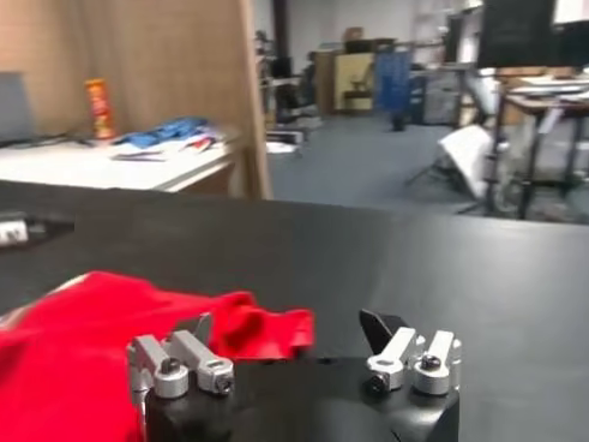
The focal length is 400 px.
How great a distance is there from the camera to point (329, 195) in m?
3.28

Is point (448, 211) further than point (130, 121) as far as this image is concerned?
Yes

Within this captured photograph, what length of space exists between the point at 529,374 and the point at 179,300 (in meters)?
0.28

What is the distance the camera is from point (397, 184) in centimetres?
346.0

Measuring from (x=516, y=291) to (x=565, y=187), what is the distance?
315.3 cm

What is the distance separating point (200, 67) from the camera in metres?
1.47

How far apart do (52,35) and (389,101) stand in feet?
20.78

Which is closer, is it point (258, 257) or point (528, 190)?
point (258, 257)

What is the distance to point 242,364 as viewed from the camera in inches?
6.40

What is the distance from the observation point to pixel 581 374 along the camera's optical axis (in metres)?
0.29

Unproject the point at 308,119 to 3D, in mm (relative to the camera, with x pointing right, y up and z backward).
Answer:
(219, 1620, -6382)

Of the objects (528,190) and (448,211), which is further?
(448,211)

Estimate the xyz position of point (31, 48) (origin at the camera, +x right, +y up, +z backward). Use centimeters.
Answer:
(-109.1, 71.4, -156.5)

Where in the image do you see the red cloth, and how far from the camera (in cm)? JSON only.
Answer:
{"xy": [85, 347], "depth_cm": 28.6}

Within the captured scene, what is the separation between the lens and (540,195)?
9.637 ft

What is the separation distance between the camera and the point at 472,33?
8.651 feet

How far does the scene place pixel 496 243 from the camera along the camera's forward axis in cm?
48.4

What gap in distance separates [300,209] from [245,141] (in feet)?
2.45
